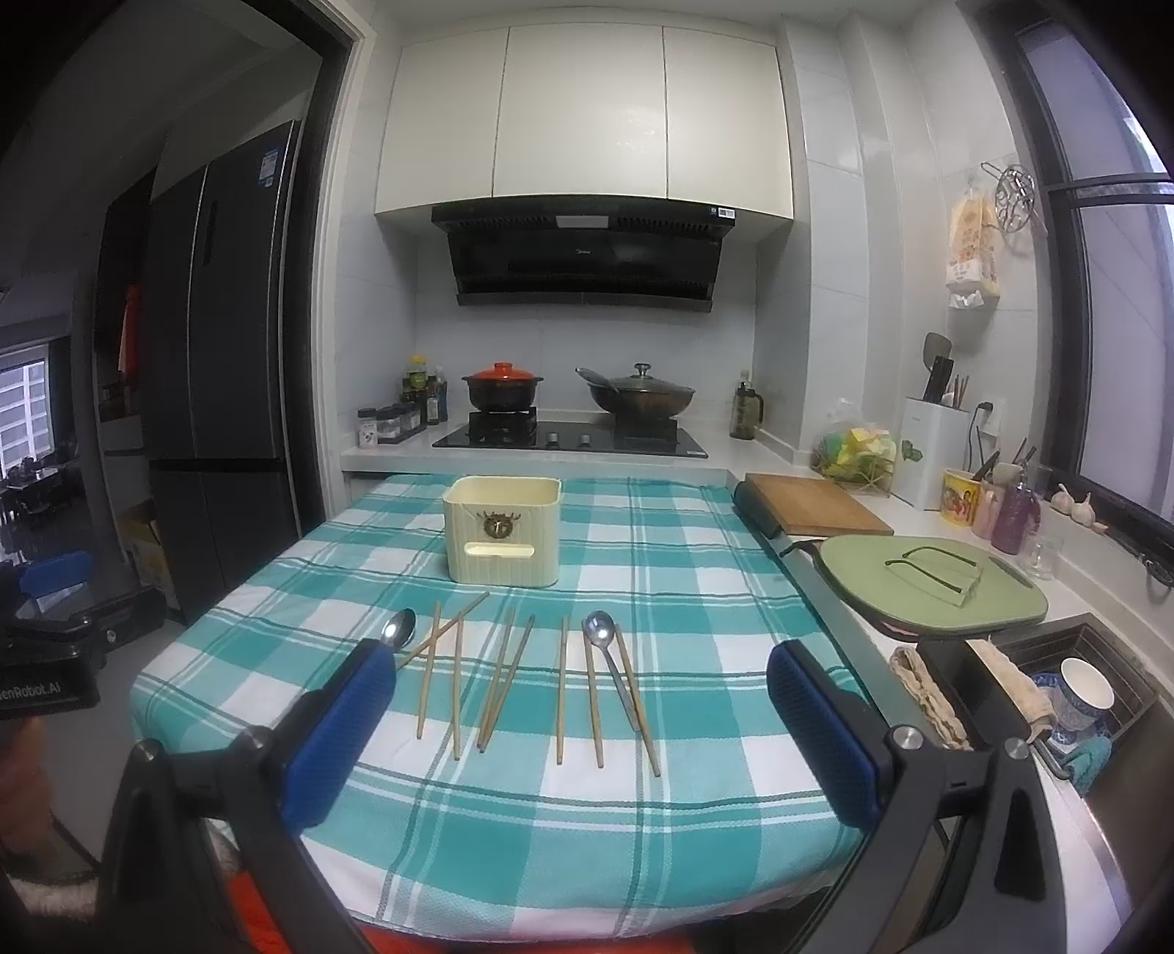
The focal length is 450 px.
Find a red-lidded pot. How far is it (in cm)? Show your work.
Location: (503, 385)
Edge pixels: (468, 386), (536, 386)
Size in the image = 536 − 468 = 68 px
Actual size ≈ 20.6 cm
Depth = focal length × actual size ÷ size in the image = 450 × 20.6 ÷ 68 = 136.3 cm
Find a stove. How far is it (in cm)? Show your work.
Location: (511, 428)
Edge pixels: (464, 426), (690, 436)
Size in the image = √((690 − 464)² + (436 − 426)²) = 226 px
Actual size ≈ 72.1 cm
Depth = focal length × actual size ÷ size in the image = 450 × 72.1 ÷ 226 = 143.6 cm
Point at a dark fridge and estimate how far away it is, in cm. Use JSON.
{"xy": [210, 332], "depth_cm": 96.1}
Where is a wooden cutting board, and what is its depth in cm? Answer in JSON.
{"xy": [808, 508], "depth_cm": 74.4}
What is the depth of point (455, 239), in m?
1.240
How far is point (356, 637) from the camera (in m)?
0.488
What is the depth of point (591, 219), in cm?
113.7
